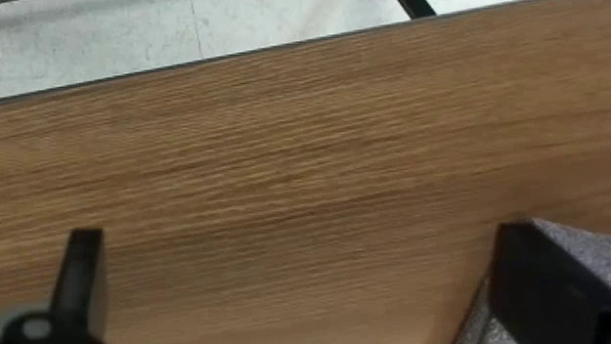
Operator: How far away from the viewer does pixel <483, 75> sit?
Robot: 20.7 inches.
Operator: Pixel <444, 39> — depth?
Robot: 20.1 inches.
Operator: So which is further, pixel <234, 38> or pixel <352, 215>?
Robot: Pixel <234, 38>.
Operator: closest to cam between pixel <545, 150> and pixel <197, 24>?
Robot: Pixel <545, 150>.
Operator: What's the depth of pixel <249, 239> in this frame?
Robot: 19.7 inches.
Operator: How long would a straight line from pixel <444, 39> to pixel <197, 24> be?
Robot: 28.6 inches.
Operator: How long would a straight line from pixel <352, 215> to pixel <483, 75> be?
Robot: 5.2 inches.
